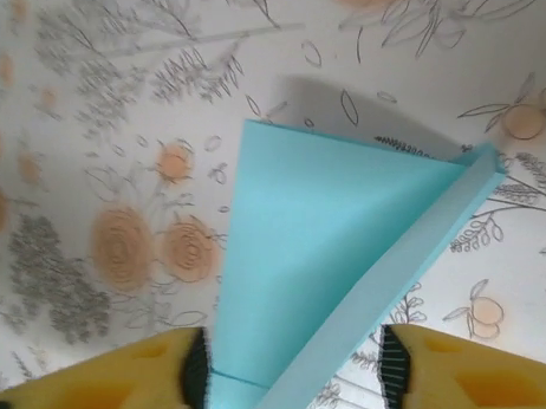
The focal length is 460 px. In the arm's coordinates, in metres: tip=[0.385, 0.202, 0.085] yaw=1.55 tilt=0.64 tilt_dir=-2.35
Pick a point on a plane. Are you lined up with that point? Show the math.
Plane: pixel (311, 242)
Spot straight below the gripper: (363, 295)
Error right in the image: about -0.022 m
Error up in the image: about 0.012 m
Image right, in the arm's axes = (cos(yaw), sin(yaw)) = (cos(1.55), sin(1.55)) = (0.021, 1.000)
Image up, in the arm's axes = (-sin(yaw), cos(yaw)) = (-1.000, 0.021)
Move = error right * image right + error up * image up = -0.022 * (0.021, 1.000) + 0.012 * (-1.000, 0.021) = (-0.012, -0.022) m
Target = tip + move = (0.385, 0.202) + (-0.012, -0.022) = (0.373, 0.180) m
Length of the move = sqrt((-0.012)^2 + (-0.022)^2) = 0.025 m
Lined up (within 0.02 m)? 0.025 >= 0.02, so no
